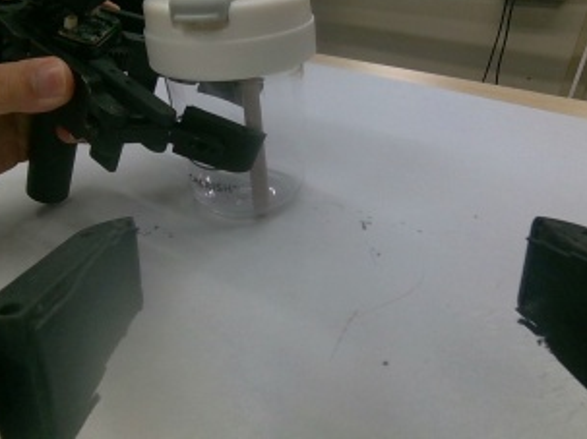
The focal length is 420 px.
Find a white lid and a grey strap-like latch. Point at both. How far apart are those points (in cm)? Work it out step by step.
White lid: at (227, 28), depth ~ 17.1 cm
Grey strap-like latch: at (200, 8), depth ~ 16.8 cm
Gap across the image ~ 1.2 cm
Depth gap = 17.1 - 16.8 = 0.3 cm
Total distance = sqrt(gap across the image**2 + depth gap**2) = sqrt(1.2**2 + 0.3**2) = 1.2 cm
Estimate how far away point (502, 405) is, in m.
0.147
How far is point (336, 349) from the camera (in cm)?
16.9
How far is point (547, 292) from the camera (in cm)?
8.5
